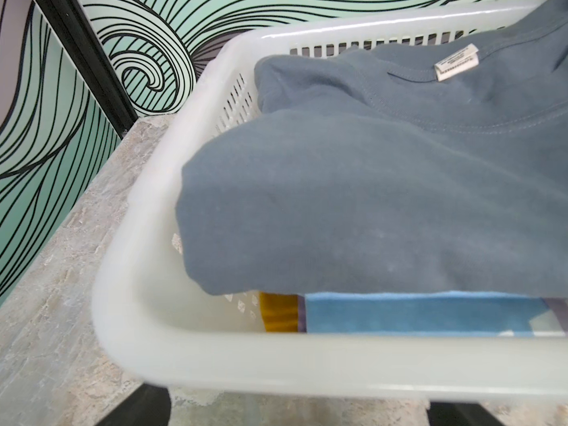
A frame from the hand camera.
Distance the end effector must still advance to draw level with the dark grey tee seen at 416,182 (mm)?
45 mm
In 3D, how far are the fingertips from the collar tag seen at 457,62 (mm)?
221 mm
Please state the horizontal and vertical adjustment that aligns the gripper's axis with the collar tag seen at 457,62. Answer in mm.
right: 112 mm, up: 104 mm
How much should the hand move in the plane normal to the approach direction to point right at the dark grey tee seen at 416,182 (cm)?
right: 4.8 cm, up: 5.7 cm
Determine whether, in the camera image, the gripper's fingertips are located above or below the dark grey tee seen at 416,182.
below
